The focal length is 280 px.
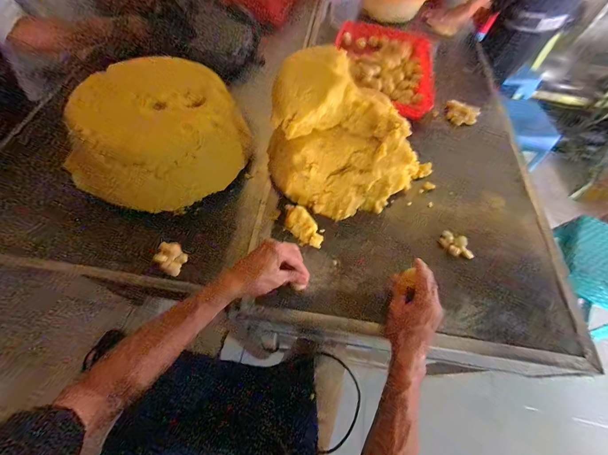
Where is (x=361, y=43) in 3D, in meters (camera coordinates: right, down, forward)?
(0.184, -0.592, 0.890)

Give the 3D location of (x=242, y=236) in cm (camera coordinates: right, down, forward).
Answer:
(-12.4, 1.7, 55.7)

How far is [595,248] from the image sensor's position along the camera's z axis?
0.926 metres

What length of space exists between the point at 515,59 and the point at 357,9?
63.7 centimetres

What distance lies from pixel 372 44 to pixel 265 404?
104.3cm

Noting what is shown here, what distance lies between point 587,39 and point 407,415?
6.464 ft

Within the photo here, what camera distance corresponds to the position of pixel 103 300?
0.453 metres

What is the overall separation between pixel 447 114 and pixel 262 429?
0.887 meters

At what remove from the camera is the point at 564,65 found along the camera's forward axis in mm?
1498

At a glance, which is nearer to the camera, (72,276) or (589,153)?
(72,276)

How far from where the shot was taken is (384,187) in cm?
58.9

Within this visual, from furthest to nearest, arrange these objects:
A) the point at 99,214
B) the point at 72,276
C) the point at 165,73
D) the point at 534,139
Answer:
1. the point at 534,139
2. the point at 165,73
3. the point at 99,214
4. the point at 72,276

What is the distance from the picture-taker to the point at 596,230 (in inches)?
36.68

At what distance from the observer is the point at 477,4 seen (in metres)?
0.980

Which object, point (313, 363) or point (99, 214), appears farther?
point (313, 363)

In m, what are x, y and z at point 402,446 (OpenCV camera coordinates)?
(0.132, 0.294, 0.372)

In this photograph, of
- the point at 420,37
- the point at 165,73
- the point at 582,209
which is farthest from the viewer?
the point at 582,209

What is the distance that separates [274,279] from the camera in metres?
0.438

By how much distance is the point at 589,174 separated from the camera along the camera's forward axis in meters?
1.539

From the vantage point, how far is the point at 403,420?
1.264ft

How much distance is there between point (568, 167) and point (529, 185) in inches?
59.05

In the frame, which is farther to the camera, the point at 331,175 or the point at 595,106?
the point at 595,106

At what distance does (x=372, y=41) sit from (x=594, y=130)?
1.538 meters
